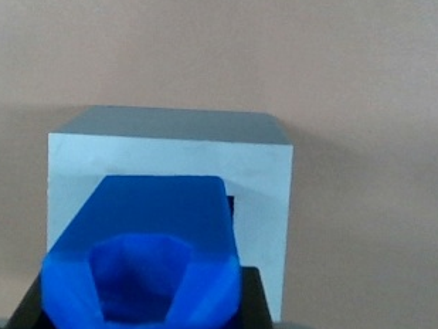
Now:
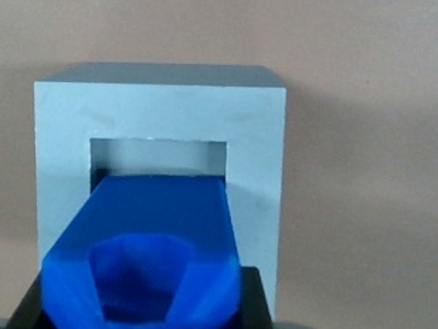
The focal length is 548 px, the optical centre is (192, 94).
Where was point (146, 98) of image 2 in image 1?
[157, 151]
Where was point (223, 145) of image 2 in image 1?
[230, 197]
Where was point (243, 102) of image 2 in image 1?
[251, 158]
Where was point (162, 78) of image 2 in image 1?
[172, 130]
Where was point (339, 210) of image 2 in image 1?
[340, 256]
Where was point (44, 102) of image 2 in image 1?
[58, 153]
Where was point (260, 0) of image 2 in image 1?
[267, 49]
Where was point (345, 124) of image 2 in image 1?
[347, 171]
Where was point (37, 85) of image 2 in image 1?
[51, 137]
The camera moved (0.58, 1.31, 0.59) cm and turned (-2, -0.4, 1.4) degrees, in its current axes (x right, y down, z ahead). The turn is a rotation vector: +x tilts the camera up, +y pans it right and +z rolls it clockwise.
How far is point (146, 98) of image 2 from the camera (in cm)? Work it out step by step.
Same point in image 1: (157, 151)
Lens distortion: small
With the camera's turn undone = (157, 151) rotated by (2, 0.4, -1.4) degrees = (162, 132)
Disparity in y = 132 − 98 = 34 px
Pixels from centre = 132 − 94 = 38 px
Depth = (focal length × move down − pixels from centre × move ahead) / disparity = (548 × 1.31 − 38 × 0.59) / 34 = (717.88 − 22.42) / 34 = 695.46 / 34 = 20.5 cm
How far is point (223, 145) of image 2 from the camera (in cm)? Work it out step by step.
Same point in image 1: (230, 197)
Lens distortion: small
With the camera's turn undone = (230, 197) rotated by (2, 0.4, -1.4) degrees = (236, 176)
Disparity in y = 176 − 145 = 31 px
Pixels from centre = 176 − 94 = 82 px
Depth = (focal length × move down − pixels from centre × move ahead) / disparity = (548 × 1.31 − 82 × 0.59) / 31 = (717.88 − 48.38) / 31 = 669.5 / 31 = 21.6 cm
